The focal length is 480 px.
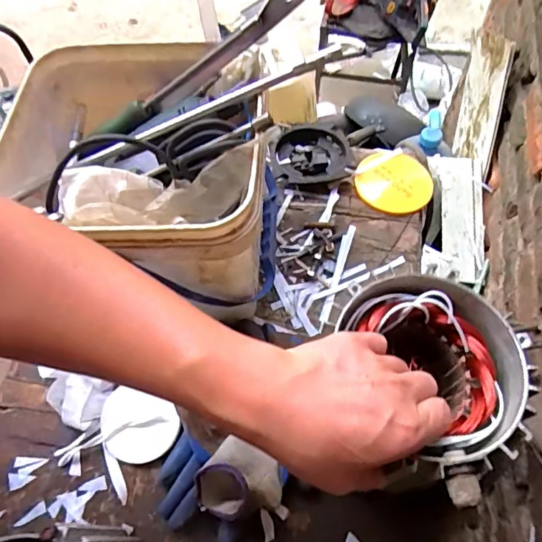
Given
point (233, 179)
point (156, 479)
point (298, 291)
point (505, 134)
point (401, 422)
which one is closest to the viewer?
point (401, 422)

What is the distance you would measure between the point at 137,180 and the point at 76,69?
0.122 metres

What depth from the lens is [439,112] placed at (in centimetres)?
134.6

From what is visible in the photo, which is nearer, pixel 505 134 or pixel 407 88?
pixel 505 134

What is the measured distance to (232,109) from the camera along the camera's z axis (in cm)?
39.7

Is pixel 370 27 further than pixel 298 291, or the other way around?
pixel 370 27

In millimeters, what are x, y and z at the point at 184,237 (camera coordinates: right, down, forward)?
(-60, -23, 330)

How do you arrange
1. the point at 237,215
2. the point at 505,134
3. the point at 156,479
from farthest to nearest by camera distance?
the point at 505,134 → the point at 156,479 → the point at 237,215

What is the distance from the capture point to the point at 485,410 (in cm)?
31.6

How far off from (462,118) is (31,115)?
97.6 centimetres

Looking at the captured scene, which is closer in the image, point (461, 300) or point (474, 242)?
point (461, 300)

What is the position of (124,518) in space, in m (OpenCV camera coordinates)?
(-0.130, 0.219, 0.423)

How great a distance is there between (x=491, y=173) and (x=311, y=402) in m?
0.809

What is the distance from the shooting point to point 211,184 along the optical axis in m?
0.372

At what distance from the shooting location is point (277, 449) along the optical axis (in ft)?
0.826

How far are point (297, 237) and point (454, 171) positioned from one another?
1.760ft

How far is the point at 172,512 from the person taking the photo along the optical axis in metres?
0.402

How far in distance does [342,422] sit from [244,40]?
0.281 metres

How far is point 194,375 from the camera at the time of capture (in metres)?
0.243

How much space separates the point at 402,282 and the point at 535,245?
471mm

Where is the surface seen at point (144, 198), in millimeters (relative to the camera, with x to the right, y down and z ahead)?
(-102, -59, 385)

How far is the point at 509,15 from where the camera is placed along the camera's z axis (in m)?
0.909

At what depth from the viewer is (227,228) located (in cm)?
32.8
